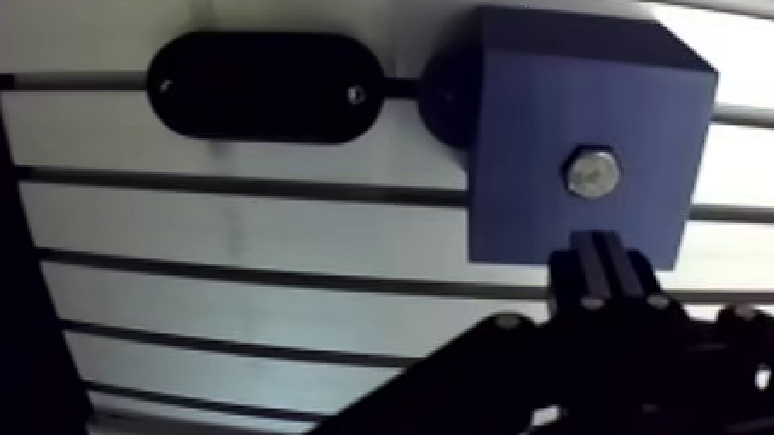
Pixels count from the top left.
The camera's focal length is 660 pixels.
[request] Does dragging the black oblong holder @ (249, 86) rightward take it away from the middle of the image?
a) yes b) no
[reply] b
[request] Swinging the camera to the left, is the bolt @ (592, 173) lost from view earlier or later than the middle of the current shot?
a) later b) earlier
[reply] b
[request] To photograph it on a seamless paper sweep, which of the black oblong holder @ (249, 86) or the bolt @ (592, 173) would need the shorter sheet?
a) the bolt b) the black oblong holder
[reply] a
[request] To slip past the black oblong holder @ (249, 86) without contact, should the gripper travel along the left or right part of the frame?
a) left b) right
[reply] b
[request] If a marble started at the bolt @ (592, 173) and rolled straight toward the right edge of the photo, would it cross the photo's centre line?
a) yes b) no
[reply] b
